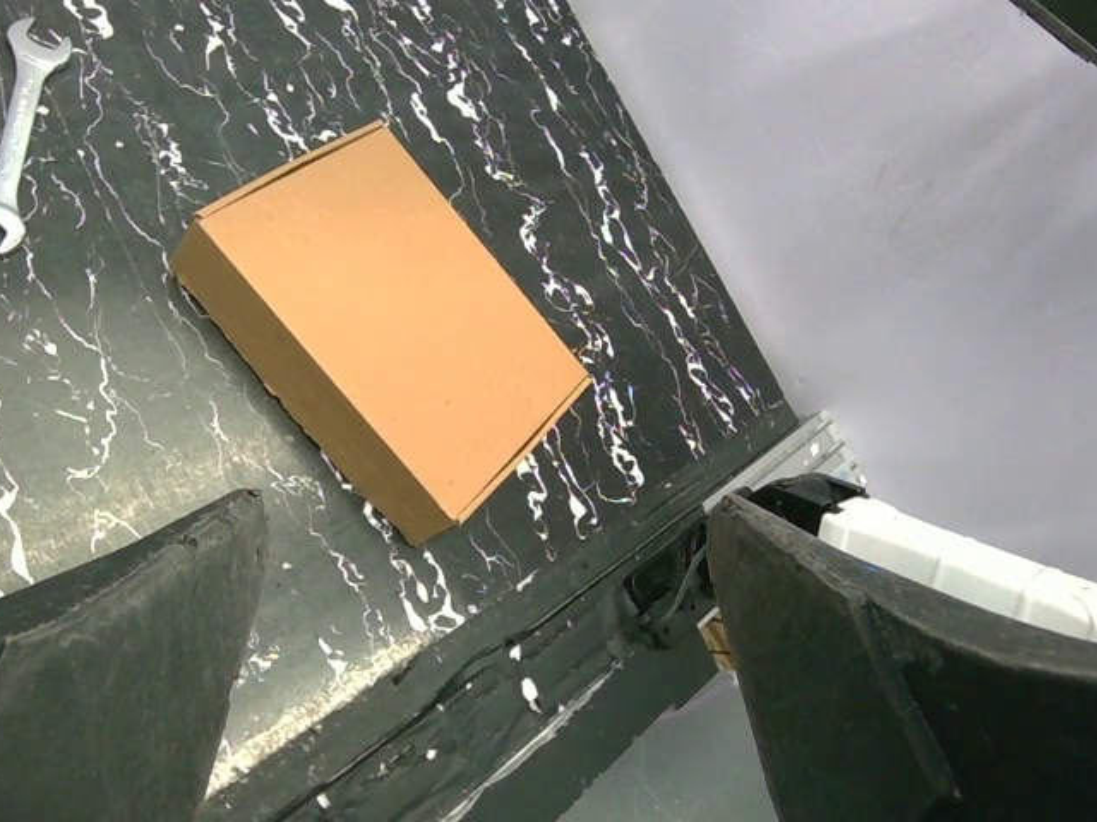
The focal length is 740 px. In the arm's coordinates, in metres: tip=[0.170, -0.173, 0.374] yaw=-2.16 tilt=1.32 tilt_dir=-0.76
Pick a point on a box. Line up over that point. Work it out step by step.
Box: at (407, 355)
Spot straight below the gripper: (159, 649)
Gap right in the image ~ 0.118 m
Gap up in the image ~ 0.197 m
Image right, in the arm's axes = (cos(yaw), sin(yaw)) = (cos(-2.16), sin(-2.16)) = (-0.556, -0.831)
Image up, in the arm's axes = (-sin(yaw), cos(yaw)) = (0.831, -0.556)
Move = gap right * image right + gap up * image up = 0.118 * (-0.556, -0.831) + 0.197 * (0.831, -0.556) = (0.098, -0.208) m
Target = tip + move = (0.170, -0.173) + (0.098, -0.208) = (0.268, -0.381) m
Length of the move = sqrt(0.098**2 + (-0.208)**2) = 0.230 m
Lined up already (within 0.02 m)? 0.230 >= 0.02, so no
